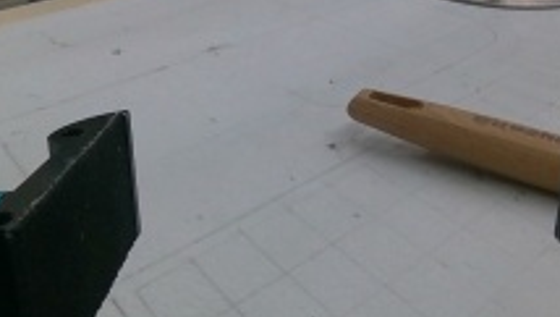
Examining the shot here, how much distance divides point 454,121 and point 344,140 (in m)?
0.049

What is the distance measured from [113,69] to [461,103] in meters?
0.184

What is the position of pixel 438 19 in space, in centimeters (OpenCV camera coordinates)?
(10.0, -8.8, 35.3)

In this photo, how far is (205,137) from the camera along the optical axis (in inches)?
9.86

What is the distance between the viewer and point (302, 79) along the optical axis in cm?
29.2

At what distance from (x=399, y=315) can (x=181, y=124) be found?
136mm

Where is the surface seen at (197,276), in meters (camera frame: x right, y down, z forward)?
(-0.026, 0.037, 0.184)

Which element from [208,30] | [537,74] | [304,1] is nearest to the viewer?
[537,74]

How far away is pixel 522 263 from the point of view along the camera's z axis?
182mm

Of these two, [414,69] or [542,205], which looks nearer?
[542,205]

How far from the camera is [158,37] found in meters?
0.345

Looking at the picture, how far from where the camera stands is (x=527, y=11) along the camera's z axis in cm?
35.9

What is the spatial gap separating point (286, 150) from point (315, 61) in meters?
0.088

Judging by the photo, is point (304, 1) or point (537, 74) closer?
point (537, 74)

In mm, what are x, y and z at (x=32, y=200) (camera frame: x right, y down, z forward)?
(-31, 5, 71)

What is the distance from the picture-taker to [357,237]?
0.641 feet

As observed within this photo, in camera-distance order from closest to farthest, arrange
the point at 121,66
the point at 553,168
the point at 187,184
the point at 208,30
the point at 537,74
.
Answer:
the point at 553,168
the point at 187,184
the point at 537,74
the point at 121,66
the point at 208,30

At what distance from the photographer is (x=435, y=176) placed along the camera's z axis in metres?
0.220

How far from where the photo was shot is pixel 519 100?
265mm

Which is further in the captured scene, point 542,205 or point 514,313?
point 542,205

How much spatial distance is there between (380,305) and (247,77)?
0.159m

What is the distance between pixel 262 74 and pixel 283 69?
1.3cm

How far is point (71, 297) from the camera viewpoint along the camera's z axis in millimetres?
80
